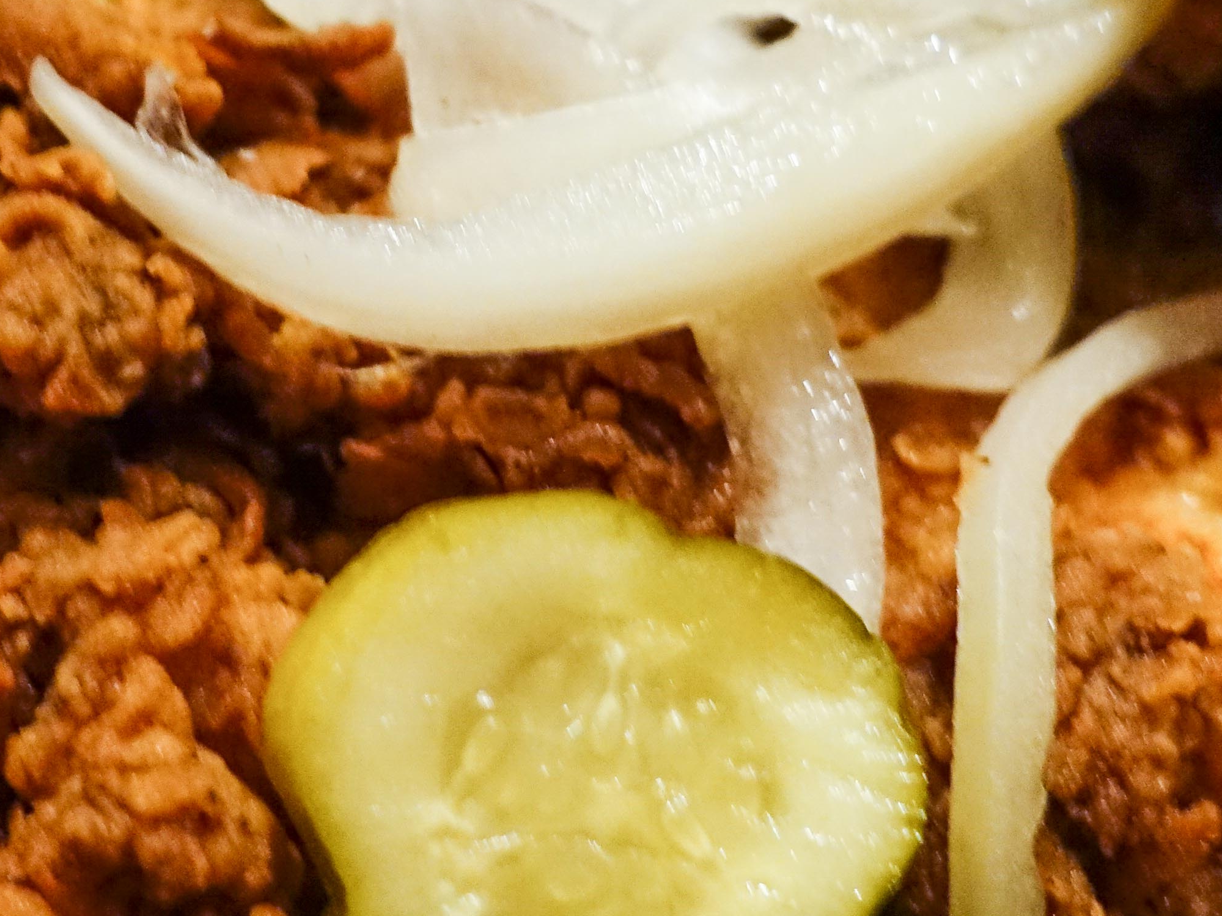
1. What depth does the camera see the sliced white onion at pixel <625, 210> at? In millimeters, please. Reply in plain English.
Looking through the camera, the sliced white onion at pixel <625, 210> is about 198 millimeters away.
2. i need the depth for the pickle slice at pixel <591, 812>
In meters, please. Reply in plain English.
The distance from the camera to the pickle slice at pixel <591, 812> is 0.181 meters.
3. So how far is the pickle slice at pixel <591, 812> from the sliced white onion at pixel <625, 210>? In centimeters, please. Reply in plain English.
The distance separating the pickle slice at pixel <591, 812> and the sliced white onion at pixel <625, 210> is roughly 4.2 centimeters.
